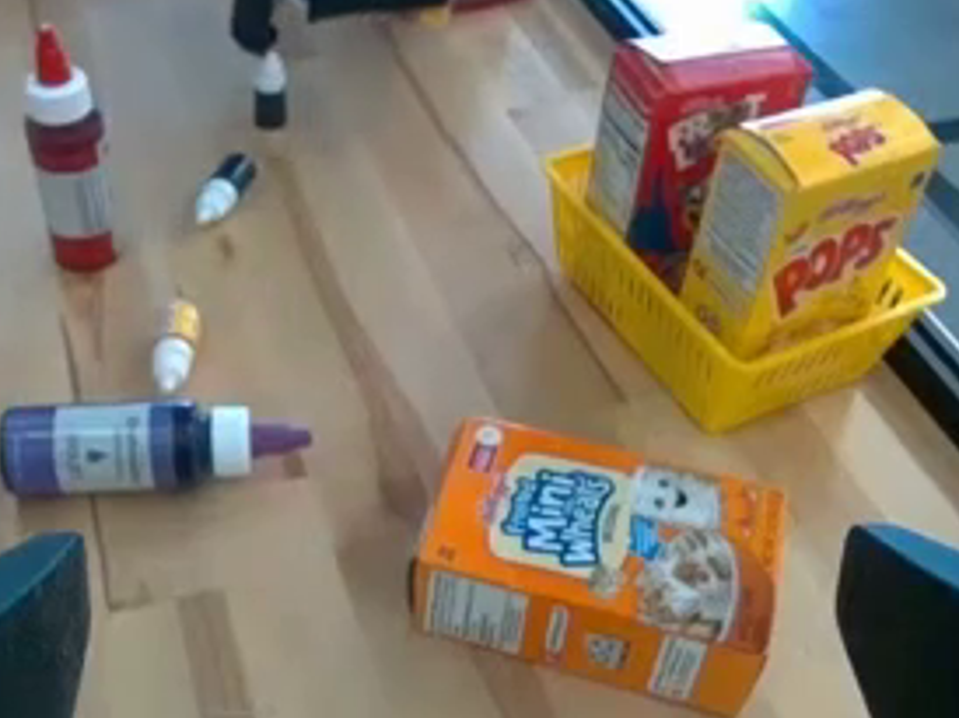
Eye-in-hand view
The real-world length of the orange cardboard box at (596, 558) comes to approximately 119 millimeters.
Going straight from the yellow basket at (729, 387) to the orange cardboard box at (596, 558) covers 113 millimeters.
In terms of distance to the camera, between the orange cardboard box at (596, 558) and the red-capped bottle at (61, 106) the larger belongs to the red-capped bottle.
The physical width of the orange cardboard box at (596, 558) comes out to 80 millimeters.
